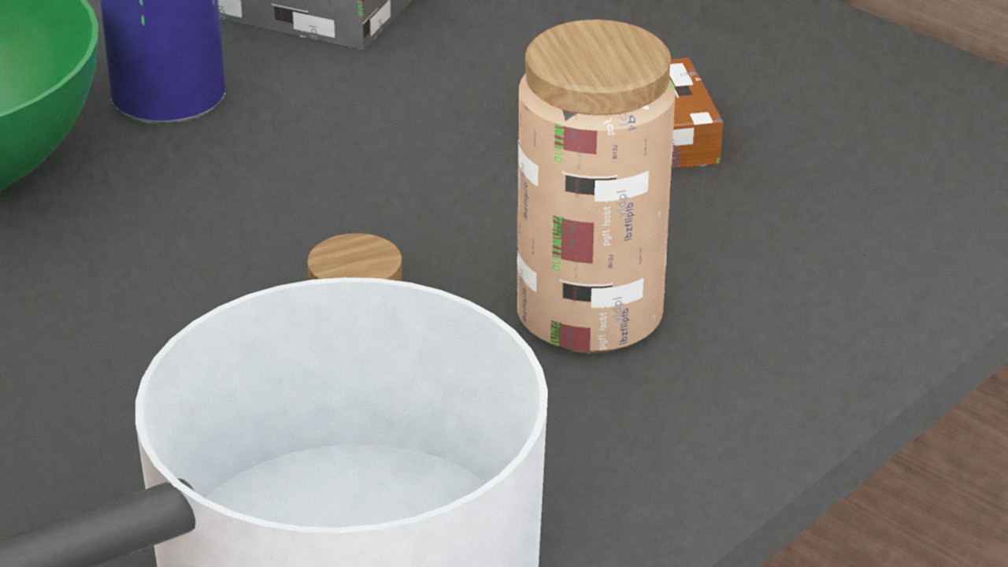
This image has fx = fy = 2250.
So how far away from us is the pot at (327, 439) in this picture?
104.3 centimetres

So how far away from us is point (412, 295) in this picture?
99.5 centimetres

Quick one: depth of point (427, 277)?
116.4 centimetres

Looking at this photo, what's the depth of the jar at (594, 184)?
104.7 centimetres

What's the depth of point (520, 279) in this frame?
111.1 centimetres

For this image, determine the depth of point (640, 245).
107.5 centimetres

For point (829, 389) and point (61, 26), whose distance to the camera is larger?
Point (61, 26)

